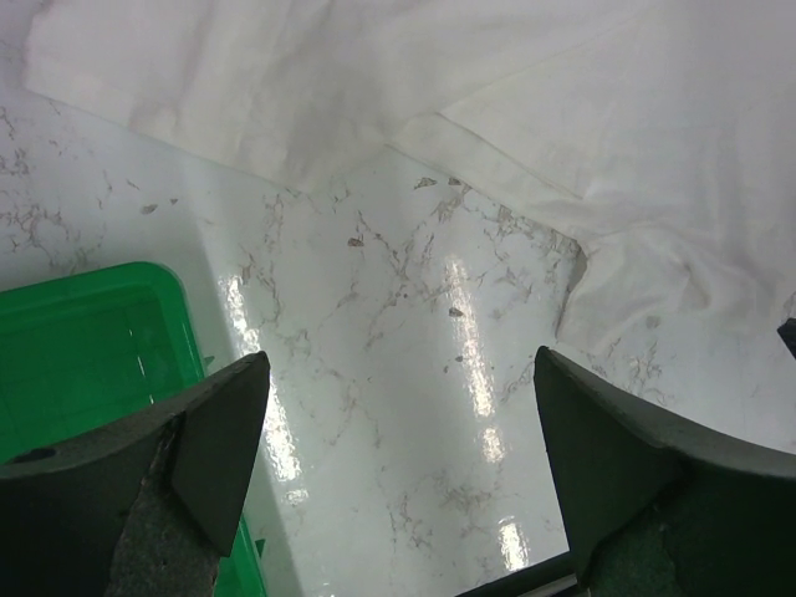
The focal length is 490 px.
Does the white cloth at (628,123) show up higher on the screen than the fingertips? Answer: Yes.
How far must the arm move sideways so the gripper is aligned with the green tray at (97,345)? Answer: 183 mm left, approximately.
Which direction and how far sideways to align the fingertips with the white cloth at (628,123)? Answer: 168 mm right, roughly.
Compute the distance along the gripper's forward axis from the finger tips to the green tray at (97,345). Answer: The green tray at (97,345) is 84 mm ahead.
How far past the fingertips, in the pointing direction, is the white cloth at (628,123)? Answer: Roughly 249 mm.
